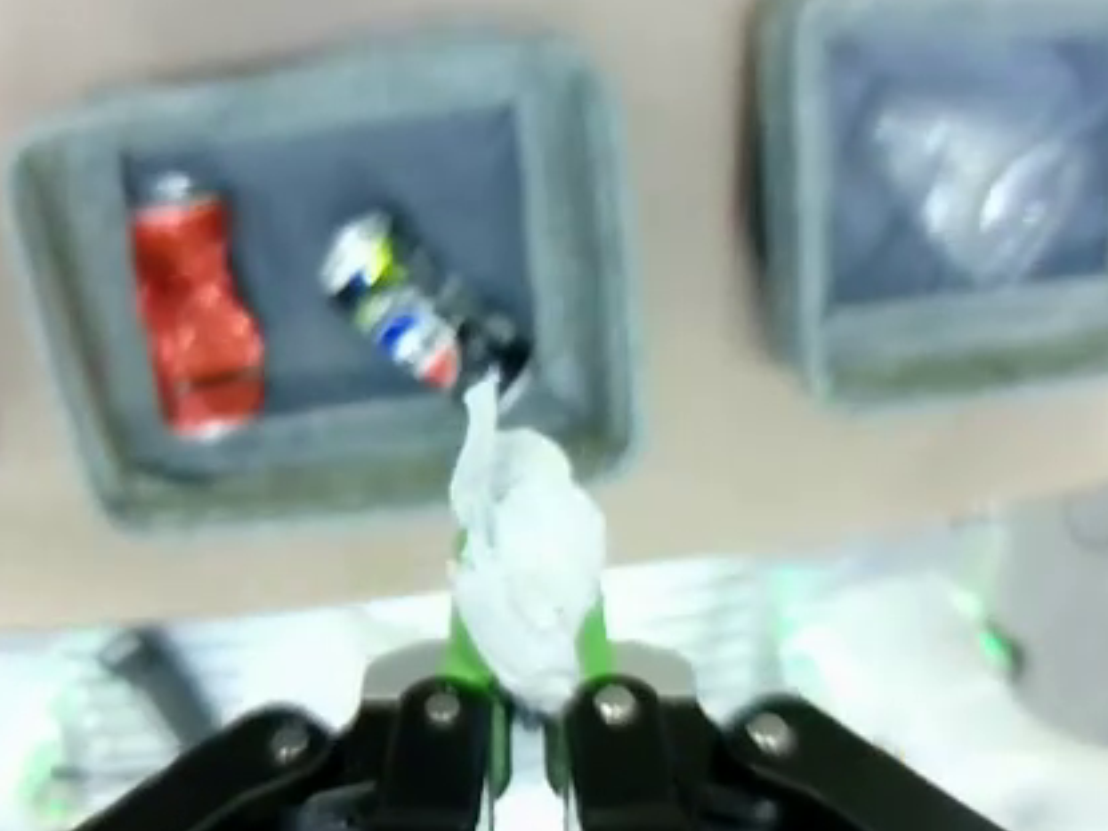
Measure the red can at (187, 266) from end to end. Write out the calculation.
Physical size ≈ 13.6 cm
Edge pixels: (168, 175), (224, 431)
Size in the image = √((224 − 168)² + (431 − 175)²) = 262 px
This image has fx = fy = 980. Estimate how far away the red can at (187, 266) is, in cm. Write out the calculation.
Distance = focal length × physical size / size in the image = 980 × 13.6 / 262 = 50.9 cm
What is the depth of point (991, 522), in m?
0.759
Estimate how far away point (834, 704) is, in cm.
70.8
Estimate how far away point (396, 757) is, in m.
0.098
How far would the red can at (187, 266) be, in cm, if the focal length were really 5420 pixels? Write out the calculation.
Distance = focal length × physical size / size in the image = 5420 × 13.6 / 262 = 281.3 cm
